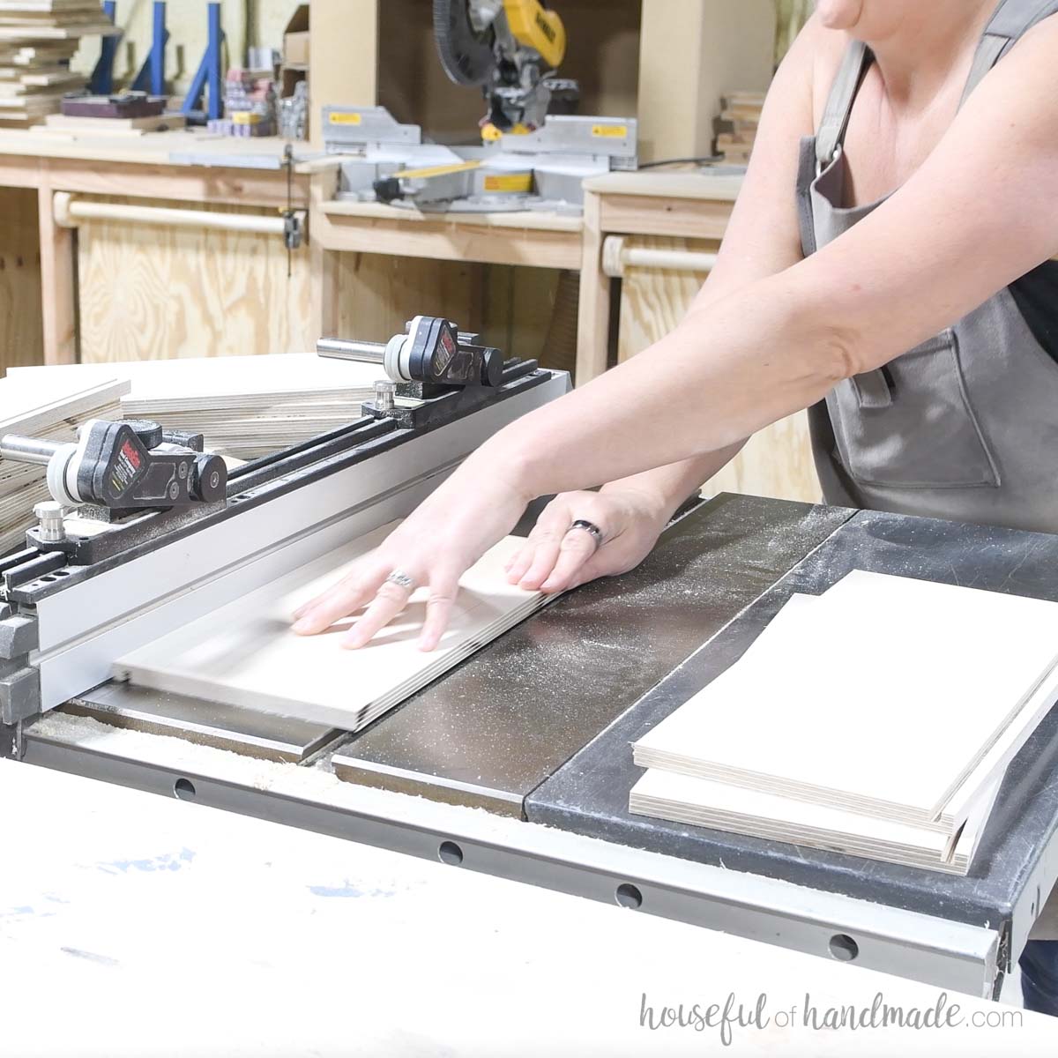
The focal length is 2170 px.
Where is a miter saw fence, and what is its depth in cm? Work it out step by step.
Location: (475, 167)
Endpoints: (327, 150), (636, 163)
Apparent span = √((636 - 327)² + (163 - 150)²) = 309 px
Real span ≈ 53.0 cm
Distance from the camera = focal length · real span / apparent span = 2170 · 53.0 / 309 = 372.2 cm
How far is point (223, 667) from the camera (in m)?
1.697
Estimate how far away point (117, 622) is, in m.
1.701
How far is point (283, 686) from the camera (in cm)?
166.2
